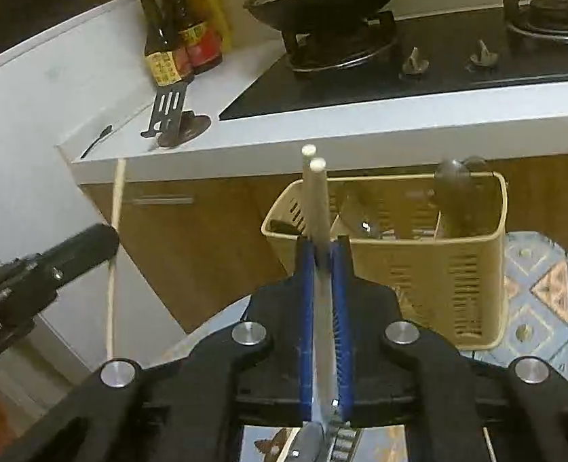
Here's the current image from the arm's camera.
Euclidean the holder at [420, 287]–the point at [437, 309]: 1.2 in
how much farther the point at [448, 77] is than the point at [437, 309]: 7.4 in
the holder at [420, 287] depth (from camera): 11.8 in
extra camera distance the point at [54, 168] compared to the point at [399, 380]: 25.6 in
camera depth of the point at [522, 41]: 20.4 in
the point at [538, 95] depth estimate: 15.9 in
